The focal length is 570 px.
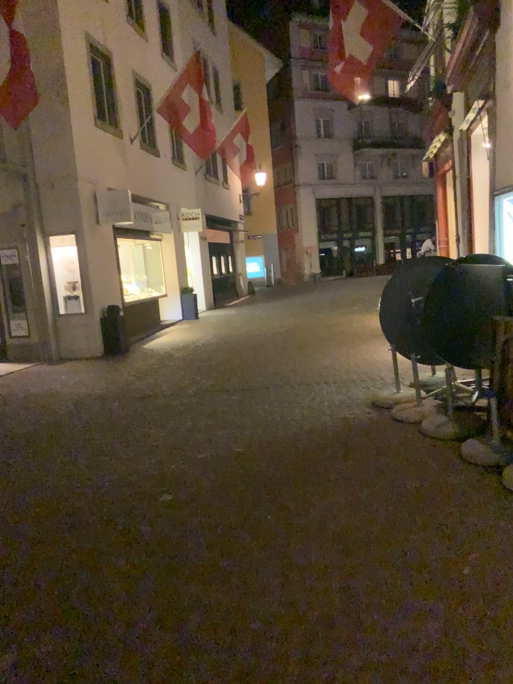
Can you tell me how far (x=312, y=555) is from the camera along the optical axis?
9.09 feet

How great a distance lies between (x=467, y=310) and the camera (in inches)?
177

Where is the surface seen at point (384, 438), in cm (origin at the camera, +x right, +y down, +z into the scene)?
(97, 78, 427)

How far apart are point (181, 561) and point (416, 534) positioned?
1190 millimetres

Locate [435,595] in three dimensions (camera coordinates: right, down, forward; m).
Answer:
(0.74, 1.07, 2.34)

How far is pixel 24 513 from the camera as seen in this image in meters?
3.80

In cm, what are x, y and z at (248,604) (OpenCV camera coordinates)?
(-3, 117, 247)

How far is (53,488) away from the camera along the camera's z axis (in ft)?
13.6

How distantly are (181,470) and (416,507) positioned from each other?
5.91 ft

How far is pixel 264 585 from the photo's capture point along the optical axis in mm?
2584

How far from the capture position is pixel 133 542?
3.19 metres

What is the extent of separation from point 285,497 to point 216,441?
139cm

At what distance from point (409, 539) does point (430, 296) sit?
2.51 meters

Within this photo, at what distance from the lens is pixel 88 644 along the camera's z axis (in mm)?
2375

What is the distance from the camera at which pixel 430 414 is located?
457 cm

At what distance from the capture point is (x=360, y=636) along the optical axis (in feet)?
7.13

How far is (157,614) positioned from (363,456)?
1.92 meters
